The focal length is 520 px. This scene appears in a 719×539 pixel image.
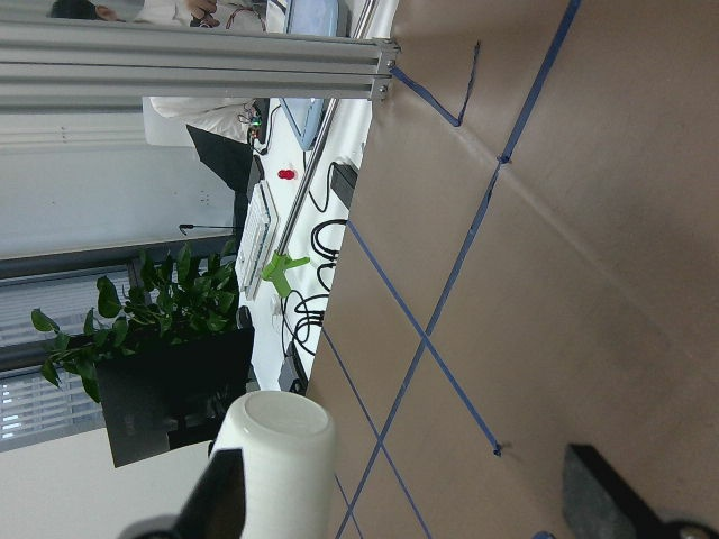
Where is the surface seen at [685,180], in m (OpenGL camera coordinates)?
(0.211, 0.058, -0.339)

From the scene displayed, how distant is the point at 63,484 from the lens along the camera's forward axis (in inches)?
95.17

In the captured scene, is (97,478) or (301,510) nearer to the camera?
(301,510)

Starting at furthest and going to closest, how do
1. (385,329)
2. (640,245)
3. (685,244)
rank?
1. (385,329)
2. (640,245)
3. (685,244)

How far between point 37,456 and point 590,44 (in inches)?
114.82

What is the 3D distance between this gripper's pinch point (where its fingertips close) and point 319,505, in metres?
0.13

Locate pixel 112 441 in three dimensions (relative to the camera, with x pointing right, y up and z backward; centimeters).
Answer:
(-57.8, -40.1, -121.0)

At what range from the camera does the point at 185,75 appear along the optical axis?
51.4 centimetres

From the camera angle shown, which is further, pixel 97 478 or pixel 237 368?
pixel 97 478

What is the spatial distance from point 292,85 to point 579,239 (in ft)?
1.12

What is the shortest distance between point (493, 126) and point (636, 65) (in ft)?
0.48

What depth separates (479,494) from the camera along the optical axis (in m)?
0.59

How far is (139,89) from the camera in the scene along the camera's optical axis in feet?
1.65

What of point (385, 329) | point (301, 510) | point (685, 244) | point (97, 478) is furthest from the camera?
point (97, 478)

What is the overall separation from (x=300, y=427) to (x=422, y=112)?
16.30 inches

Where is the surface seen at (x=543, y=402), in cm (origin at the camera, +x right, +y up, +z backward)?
(16.7, -12.3, -48.1)

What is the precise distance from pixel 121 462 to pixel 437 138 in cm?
118.6

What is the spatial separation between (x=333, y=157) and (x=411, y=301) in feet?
1.38

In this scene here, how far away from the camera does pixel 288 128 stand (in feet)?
3.82

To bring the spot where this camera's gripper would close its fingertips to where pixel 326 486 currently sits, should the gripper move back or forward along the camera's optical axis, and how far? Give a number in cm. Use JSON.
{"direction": "forward", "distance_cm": 11.4}

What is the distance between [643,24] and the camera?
0.35 m

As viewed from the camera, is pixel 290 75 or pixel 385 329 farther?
pixel 385 329

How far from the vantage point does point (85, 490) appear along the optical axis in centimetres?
241.3

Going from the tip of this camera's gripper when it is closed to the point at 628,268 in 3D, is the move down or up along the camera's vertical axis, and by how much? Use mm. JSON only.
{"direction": "up", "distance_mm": 58}

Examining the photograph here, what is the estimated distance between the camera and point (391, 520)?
2.642ft

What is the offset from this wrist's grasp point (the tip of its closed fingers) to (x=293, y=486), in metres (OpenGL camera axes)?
(-0.045, -0.050, -0.098)

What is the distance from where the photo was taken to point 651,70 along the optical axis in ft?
1.15
